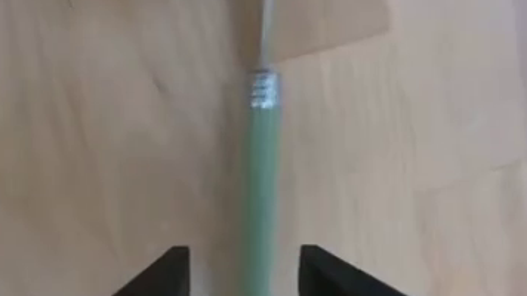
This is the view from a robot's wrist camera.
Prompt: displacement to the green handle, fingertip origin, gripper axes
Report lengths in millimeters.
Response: Right: 7 mm, up: 28 mm, forward: 37 mm.

